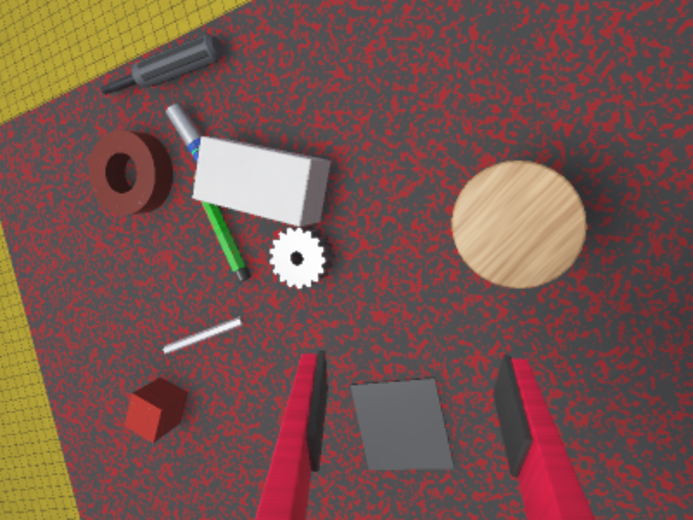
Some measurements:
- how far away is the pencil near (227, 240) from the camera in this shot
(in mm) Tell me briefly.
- Somewhere near 348 mm.
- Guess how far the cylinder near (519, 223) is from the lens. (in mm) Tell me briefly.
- Approximately 199 mm.
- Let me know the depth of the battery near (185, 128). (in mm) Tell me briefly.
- 339 mm from the camera.
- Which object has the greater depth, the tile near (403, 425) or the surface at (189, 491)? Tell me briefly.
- My answer is the surface at (189, 491).
